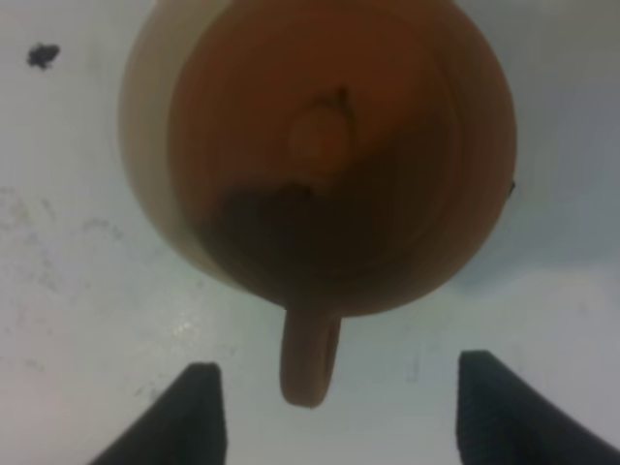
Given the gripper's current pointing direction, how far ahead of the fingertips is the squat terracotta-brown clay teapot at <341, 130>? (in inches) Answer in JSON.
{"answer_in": 0.9}
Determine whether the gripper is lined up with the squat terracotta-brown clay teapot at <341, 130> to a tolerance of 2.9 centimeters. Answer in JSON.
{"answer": false}
